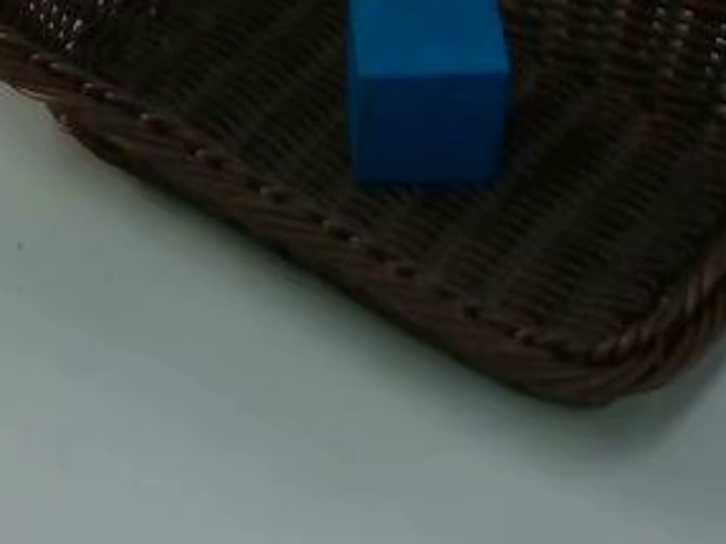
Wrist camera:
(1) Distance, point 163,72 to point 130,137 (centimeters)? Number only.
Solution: 9.0
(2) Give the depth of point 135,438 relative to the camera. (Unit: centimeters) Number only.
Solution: 47.2
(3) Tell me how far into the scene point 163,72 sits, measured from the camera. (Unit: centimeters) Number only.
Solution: 56.8
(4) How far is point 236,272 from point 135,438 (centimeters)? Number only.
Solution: 7.6
